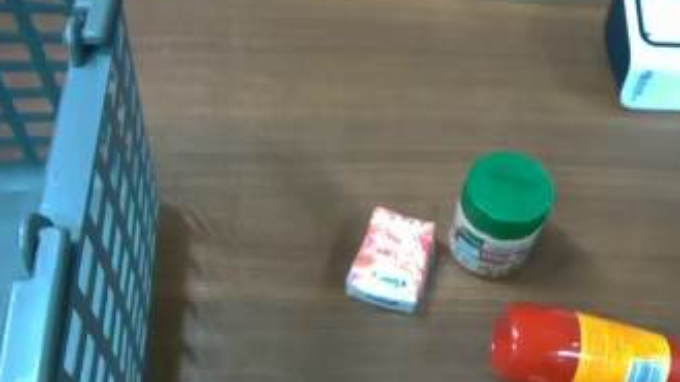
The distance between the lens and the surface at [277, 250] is 548 millimetres.
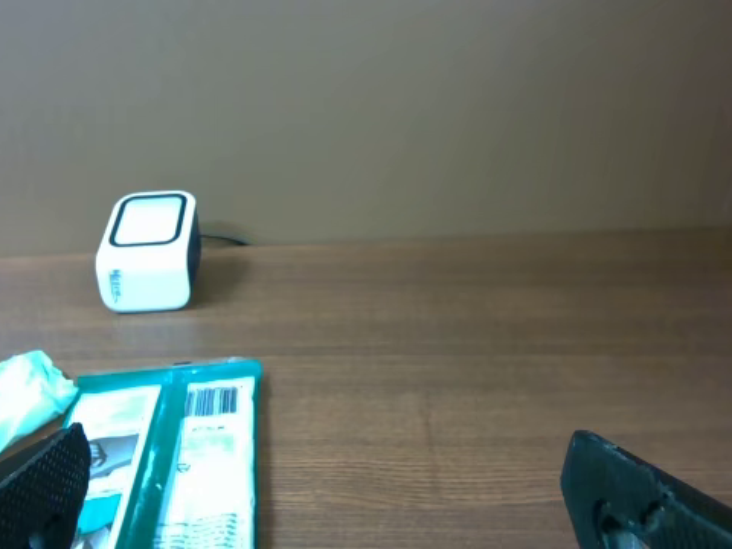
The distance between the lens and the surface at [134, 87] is 526 millimetres.
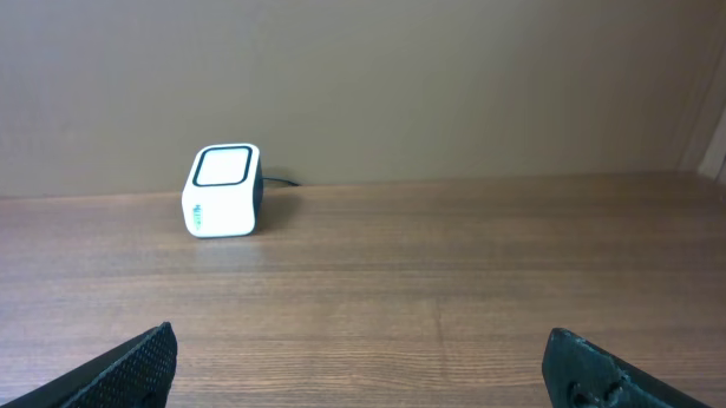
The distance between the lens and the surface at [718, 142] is 594 millimetres.
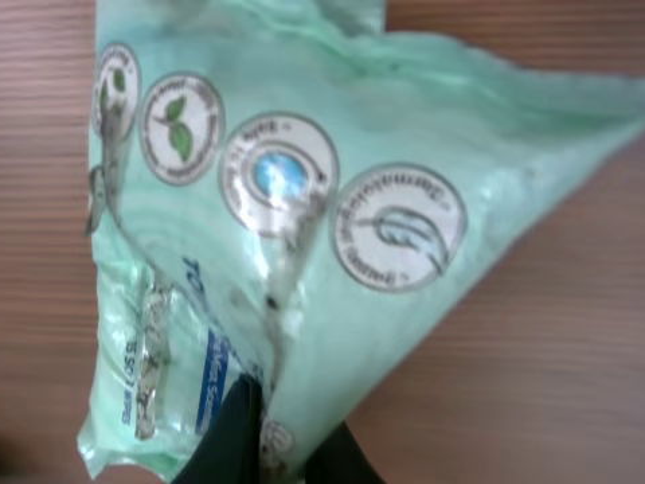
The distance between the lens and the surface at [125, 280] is 94 millimetres.
